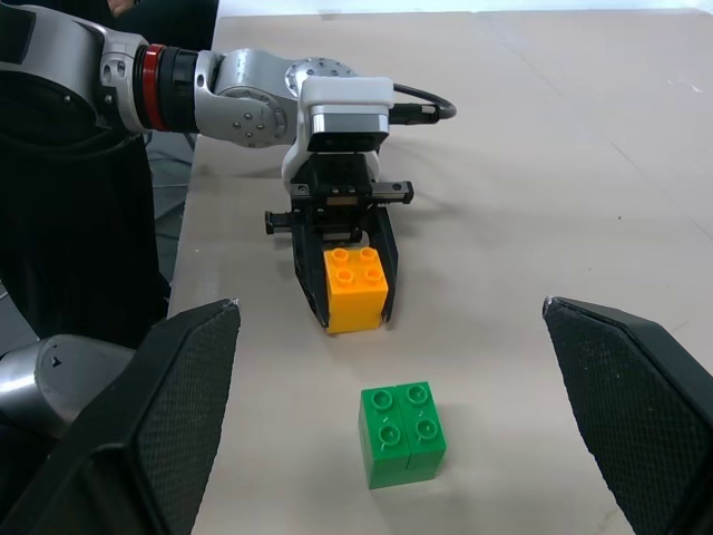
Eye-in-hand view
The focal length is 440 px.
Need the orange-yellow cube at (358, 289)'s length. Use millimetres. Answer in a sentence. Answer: Taking its longest dimension, the orange-yellow cube at (358, 289) measures about 46 millimetres.
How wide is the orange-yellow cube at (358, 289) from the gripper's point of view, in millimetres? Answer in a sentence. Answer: The span of the orange-yellow cube at (358, 289) from edge to edge is 32 millimetres.
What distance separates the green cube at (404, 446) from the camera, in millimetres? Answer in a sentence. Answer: From where the picture was taken, the green cube at (404, 446) is about 178 millimetres away.
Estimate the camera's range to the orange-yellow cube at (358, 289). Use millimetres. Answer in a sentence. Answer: The camera is separated from the orange-yellow cube at (358, 289) by 231 millimetres.
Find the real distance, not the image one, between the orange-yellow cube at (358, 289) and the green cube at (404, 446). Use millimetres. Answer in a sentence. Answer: The vector from the orange-yellow cube at (358, 289) to the green cube at (404, 446) has a length of 83 millimetres.
